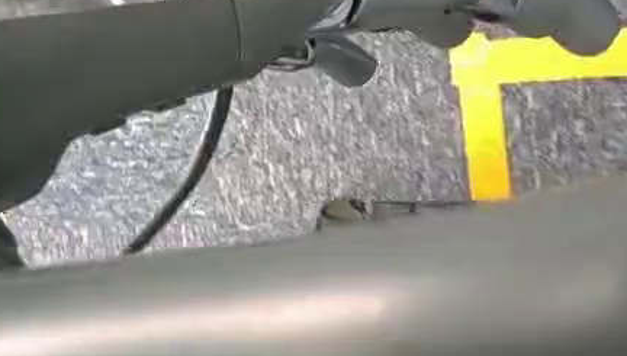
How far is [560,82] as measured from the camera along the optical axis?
0.294 meters

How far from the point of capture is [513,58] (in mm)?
304

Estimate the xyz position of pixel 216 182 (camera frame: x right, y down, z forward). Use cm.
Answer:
(-5.8, 0.3, 40.3)

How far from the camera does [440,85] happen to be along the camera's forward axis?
1.063 ft

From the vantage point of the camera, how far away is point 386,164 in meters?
0.345

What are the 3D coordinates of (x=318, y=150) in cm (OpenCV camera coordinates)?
(0.4, -1.6, 36.4)

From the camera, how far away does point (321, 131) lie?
1.187 ft

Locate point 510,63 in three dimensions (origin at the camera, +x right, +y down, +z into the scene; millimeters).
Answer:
(99, -58, 305)

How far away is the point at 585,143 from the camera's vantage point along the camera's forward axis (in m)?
0.292

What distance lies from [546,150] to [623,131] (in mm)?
38

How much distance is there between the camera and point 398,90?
336 mm

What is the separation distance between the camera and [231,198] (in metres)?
0.399

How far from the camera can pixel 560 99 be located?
0.295 m

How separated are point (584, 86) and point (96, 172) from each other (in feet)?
1.051

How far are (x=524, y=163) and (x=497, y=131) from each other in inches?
0.86

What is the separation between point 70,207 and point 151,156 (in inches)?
3.31

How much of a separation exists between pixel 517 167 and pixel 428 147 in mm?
49
